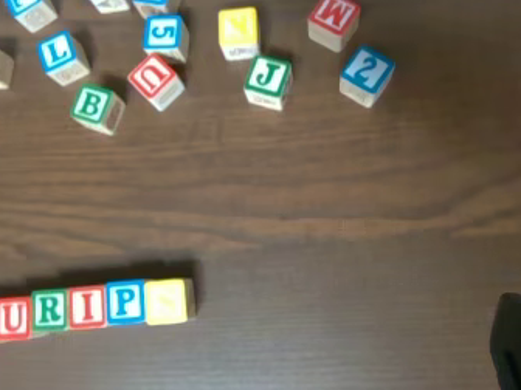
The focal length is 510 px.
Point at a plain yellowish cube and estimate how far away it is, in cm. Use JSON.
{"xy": [236, 19], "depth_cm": 39.9}
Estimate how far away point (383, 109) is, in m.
0.393
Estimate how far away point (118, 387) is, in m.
0.386
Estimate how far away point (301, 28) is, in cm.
42.0
